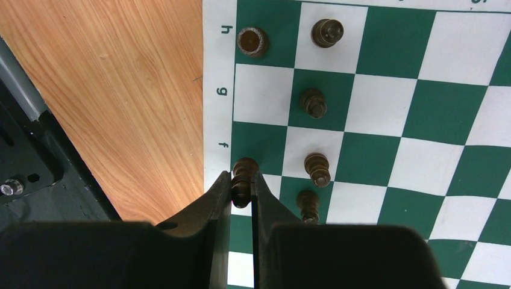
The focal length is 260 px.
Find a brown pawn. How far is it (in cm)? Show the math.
Pixel: (316, 165)
Endpoints: (307, 171), (328, 168)
Size in the image = √((328 − 307)² + (171 − 168)²) = 21 px
True size ≈ 1.3 cm
Distance from the camera = focal length × true size ÷ size in the image = 260 × 1.3 ÷ 21 = 16.1 cm
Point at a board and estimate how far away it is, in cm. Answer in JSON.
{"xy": [410, 135], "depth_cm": 16.6}
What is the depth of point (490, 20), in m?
0.140
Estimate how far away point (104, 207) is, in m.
0.213
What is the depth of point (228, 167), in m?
0.187
